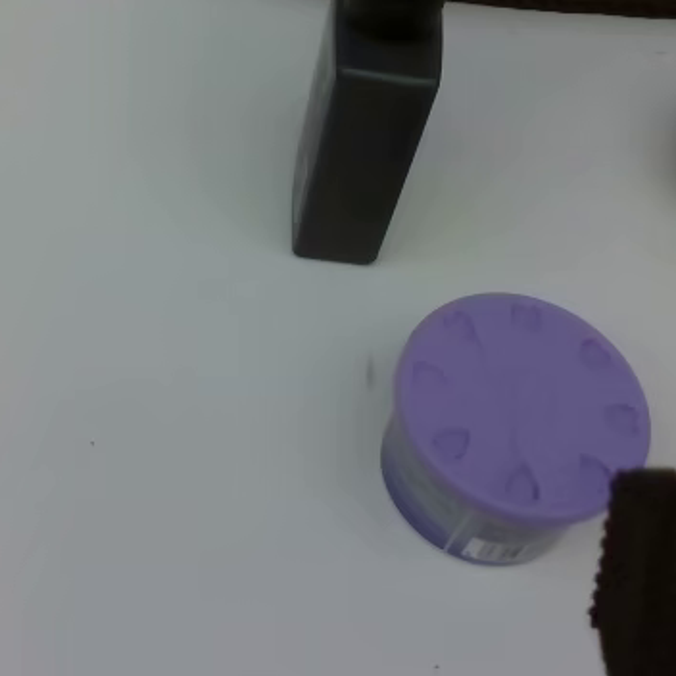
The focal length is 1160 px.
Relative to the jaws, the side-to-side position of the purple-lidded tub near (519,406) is 9.1 cm to the right.
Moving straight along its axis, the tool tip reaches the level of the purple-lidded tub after 19.9 cm.
